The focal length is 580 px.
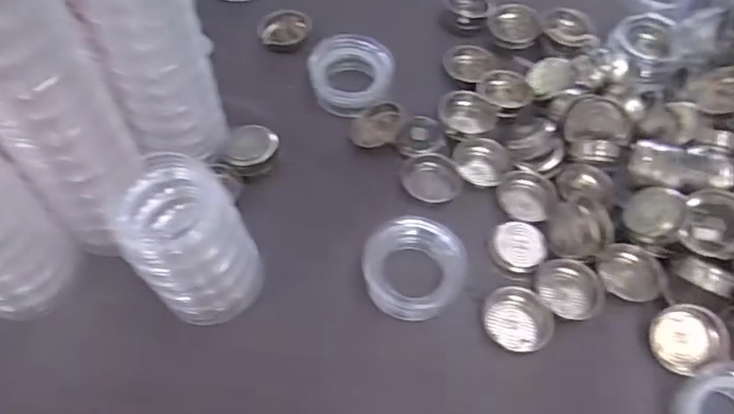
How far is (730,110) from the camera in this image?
0.464m

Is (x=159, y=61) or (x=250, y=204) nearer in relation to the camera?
(x=159, y=61)

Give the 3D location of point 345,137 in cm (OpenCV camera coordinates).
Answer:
(-1.8, -5.7, 48.1)

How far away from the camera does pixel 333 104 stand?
502mm

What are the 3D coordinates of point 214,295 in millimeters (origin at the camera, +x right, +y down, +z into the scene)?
(-102, 59, 389)

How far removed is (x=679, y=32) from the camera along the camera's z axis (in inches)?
20.60

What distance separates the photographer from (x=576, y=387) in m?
0.393

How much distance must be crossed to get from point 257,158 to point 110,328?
16.1cm

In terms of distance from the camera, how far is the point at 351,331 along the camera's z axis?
0.401m

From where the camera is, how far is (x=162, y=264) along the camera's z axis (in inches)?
13.77

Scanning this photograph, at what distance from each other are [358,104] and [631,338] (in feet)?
0.912

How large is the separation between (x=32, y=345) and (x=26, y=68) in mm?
194

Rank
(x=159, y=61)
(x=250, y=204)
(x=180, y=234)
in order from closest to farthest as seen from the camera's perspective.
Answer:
(x=180, y=234) → (x=159, y=61) → (x=250, y=204)

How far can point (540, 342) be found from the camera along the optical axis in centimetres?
40.0

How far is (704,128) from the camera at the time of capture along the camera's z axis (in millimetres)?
458

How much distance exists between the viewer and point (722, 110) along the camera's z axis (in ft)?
1.534

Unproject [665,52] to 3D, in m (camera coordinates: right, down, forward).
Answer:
(0.271, -0.140, 0.531)

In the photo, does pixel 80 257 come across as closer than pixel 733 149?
Yes

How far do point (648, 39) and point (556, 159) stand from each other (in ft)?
0.574

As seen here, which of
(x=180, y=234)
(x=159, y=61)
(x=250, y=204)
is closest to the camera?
(x=180, y=234)

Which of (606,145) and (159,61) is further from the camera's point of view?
(606,145)

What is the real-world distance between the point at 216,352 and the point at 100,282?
0.095 metres
